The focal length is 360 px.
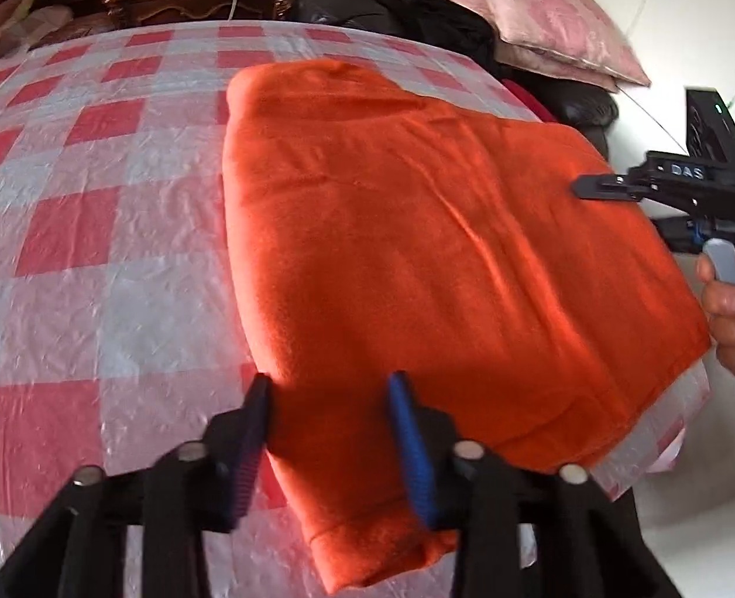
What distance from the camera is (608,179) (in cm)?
19.4

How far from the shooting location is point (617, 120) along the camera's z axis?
2.587 feet

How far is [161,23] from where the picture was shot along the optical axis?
65.9cm

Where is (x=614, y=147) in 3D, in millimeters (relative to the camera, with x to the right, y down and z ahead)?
(755, -445, 828)

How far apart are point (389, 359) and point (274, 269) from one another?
0.052m

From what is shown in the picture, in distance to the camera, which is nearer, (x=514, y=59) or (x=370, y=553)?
(x=370, y=553)

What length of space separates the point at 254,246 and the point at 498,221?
0.122 metres

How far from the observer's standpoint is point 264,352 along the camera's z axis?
0.384ft

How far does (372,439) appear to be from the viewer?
11.0 centimetres

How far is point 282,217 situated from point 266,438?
0.280 ft

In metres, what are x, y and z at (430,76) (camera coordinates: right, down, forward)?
(0.080, -0.256, 0.358)

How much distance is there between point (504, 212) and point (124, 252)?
19.1cm

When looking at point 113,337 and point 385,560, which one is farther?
point 113,337

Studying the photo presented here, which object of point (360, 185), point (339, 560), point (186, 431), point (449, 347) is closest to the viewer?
point (339, 560)

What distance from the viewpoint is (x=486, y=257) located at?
162mm

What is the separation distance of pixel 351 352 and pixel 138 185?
0.146 m

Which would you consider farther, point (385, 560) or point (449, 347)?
point (449, 347)

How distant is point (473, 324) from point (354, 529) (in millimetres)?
89

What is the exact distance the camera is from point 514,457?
0.389 feet

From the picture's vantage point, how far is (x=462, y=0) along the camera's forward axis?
2.148 ft

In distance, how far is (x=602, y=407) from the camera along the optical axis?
13.6 cm

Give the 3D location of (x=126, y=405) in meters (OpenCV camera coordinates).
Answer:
(-0.086, 0.039, 0.105)

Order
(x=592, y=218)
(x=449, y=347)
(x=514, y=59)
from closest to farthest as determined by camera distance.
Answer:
1. (x=449, y=347)
2. (x=592, y=218)
3. (x=514, y=59)
